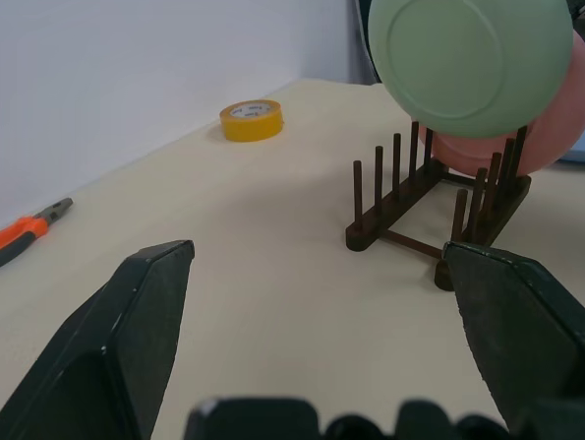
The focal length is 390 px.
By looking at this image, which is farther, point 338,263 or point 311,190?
point 311,190

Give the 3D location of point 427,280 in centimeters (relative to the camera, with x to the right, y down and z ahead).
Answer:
(11.6, 5.2, 33.5)

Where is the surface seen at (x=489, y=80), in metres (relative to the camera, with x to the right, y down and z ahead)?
(0.147, -0.104, 0.288)

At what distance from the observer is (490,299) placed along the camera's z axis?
0.08m

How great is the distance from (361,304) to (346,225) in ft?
0.37

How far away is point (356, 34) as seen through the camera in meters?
1.04

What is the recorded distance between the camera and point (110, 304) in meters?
0.07

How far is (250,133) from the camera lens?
2.068ft

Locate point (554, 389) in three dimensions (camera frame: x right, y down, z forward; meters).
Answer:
(0.044, 0.028, 0.064)

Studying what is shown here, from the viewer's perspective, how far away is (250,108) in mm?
669

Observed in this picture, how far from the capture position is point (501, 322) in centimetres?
7.8

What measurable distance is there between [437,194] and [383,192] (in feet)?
0.20

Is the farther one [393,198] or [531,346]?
[393,198]

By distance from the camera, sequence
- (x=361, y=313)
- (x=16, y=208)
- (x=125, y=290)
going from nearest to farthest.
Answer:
(x=125, y=290), (x=361, y=313), (x=16, y=208)

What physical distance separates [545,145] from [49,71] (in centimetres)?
57.9

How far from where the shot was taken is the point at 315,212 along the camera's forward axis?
1.447 ft

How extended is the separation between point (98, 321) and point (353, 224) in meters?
0.33

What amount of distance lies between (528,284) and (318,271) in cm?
29.1

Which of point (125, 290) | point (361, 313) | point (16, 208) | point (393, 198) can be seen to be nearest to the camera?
point (125, 290)

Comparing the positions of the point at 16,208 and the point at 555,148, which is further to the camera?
the point at 16,208

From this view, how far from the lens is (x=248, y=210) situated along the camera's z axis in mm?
460

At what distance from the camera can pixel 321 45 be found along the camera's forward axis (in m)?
0.93

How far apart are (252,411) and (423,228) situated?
372 millimetres
